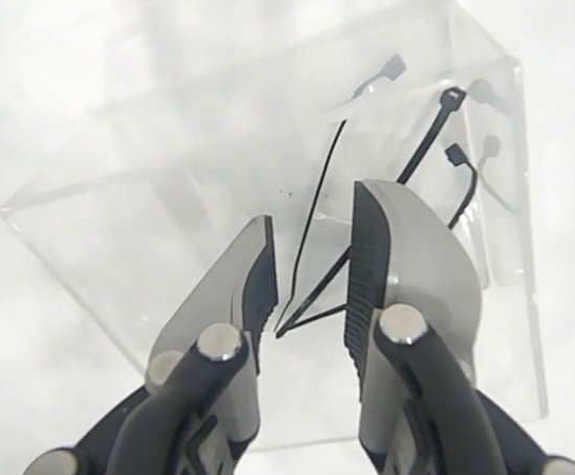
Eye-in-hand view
the depth at the spot at [163, 224] in metres? Leave out the unit.
=> 0.139
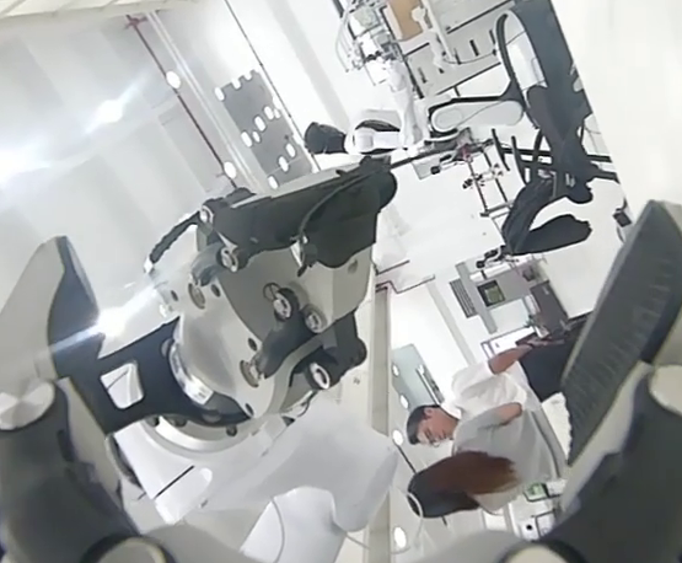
the depth at the spot at [374, 149] in metres? Leave out the unit.
=> 2.973
